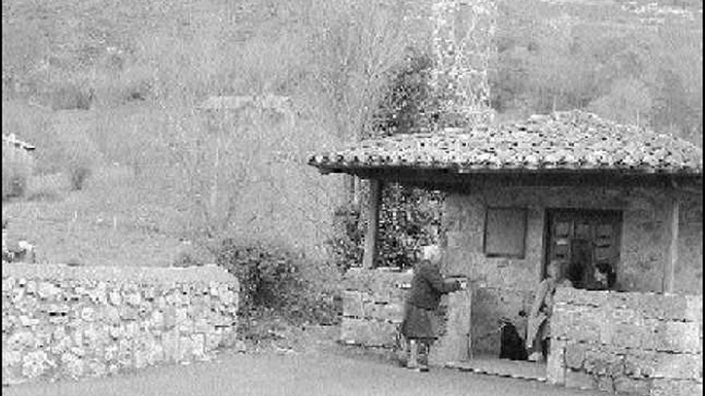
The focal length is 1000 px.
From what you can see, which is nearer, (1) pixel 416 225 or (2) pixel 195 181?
(1) pixel 416 225

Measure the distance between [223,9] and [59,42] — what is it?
5.47m

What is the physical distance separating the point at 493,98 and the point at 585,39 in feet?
18.1

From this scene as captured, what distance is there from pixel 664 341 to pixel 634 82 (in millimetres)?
21887

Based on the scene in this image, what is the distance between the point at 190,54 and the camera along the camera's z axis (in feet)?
81.8

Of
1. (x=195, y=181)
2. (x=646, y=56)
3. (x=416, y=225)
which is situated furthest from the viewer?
(x=646, y=56)

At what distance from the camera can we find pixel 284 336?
548 inches

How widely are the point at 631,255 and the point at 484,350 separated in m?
2.37

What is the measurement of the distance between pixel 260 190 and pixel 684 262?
1325cm

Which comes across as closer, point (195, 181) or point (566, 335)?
point (566, 335)

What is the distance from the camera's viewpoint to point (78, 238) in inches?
1047

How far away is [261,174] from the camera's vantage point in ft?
79.8

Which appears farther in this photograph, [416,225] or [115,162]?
[115,162]

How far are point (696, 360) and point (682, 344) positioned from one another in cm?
24

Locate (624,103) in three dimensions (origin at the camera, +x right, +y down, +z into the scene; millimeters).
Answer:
(8248, -2867, 30266)

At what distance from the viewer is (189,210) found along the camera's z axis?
2445cm

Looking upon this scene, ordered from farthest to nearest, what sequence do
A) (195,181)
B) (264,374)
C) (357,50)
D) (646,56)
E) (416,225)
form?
(646,56)
(195,181)
(357,50)
(416,225)
(264,374)

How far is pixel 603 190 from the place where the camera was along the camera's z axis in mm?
12789

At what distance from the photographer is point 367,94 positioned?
18.8m

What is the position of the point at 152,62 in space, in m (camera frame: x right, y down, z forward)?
(-5.35, -3.62, 26.72)

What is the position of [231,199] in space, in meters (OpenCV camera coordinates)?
(-2.80, 0.04, 23.02)

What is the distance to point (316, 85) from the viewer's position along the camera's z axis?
21.8 metres

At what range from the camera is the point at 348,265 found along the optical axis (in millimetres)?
16719
